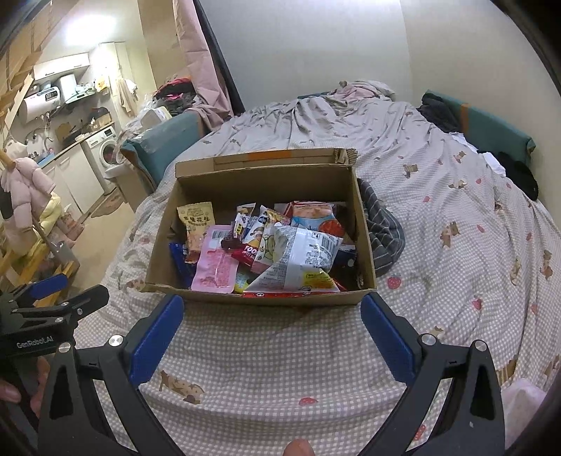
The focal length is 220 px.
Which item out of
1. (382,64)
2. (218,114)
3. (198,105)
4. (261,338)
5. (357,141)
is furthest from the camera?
(382,64)

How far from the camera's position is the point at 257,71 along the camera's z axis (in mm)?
1263

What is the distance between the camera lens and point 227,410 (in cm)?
18.2

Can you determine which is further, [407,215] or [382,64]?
[382,64]

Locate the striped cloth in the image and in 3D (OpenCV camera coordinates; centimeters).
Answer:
[384, 232], at (17.9, -0.2, 31.1)

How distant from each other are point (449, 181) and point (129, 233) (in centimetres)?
88.9

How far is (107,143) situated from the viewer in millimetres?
2045

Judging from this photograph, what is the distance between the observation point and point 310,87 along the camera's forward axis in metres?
1.327

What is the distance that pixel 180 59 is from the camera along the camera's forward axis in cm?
108.2

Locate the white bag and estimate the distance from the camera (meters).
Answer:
(302,253), 0.213 meters

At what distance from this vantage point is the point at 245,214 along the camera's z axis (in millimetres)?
312

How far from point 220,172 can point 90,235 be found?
207.2 cm

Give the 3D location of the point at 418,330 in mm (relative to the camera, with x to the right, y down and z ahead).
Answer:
(188, 125, 210)

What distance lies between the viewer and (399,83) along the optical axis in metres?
1.175

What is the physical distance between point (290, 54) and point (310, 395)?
177.1 cm

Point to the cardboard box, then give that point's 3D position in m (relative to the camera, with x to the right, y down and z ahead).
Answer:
(259, 298), at (-0.012, 0.069, 0.222)

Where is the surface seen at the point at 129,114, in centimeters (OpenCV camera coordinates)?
(-205.8, -172.4, 227.2)

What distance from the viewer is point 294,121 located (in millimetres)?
1036

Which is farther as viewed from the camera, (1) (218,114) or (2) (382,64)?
(2) (382,64)

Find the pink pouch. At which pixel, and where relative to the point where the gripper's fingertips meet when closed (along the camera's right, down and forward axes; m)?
(216,268), offset (-0.073, 0.010, 0.142)

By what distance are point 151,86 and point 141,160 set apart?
332.1cm
